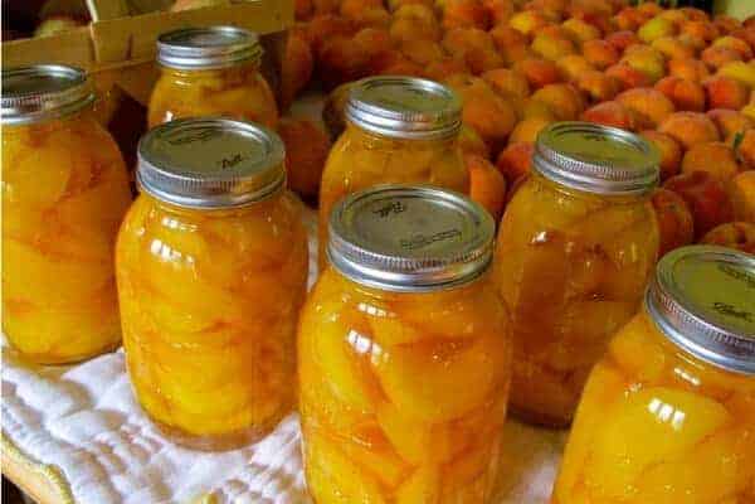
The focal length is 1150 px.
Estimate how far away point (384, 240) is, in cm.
50.5
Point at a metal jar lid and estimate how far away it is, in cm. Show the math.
Position in the image: (410, 238)
Edges: (330, 236), (492, 241)
Size in pixels = √((492 − 330)² + (241 − 236)²) = 162 px
Actual size ≈ 7.1 cm
Depth = focal length × actual size / size in pixels = 1150 × 7.1 / 162 = 50.4 cm
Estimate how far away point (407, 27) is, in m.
0.975
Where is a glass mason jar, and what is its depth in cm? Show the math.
Position in the image: (212, 282)
Edges: (209, 119), (214, 449)
Size in pixels = √((214 − 209)² + (449 − 119)²) = 330 px
Actual size ≈ 16.1 cm
Depth = focal length × actual size / size in pixels = 1150 × 16.1 / 330 = 56.1 cm
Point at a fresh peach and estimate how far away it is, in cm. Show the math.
Position in the image: (303, 154)
Edges: (298, 119), (310, 199)
Size in pixels = √((310 − 298)² + (199 − 119)²) = 81 px
Actual size ≈ 5.5 cm
Depth = focal length × actual size / size in pixels = 1150 × 5.5 / 81 = 78.1 cm
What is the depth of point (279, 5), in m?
0.783
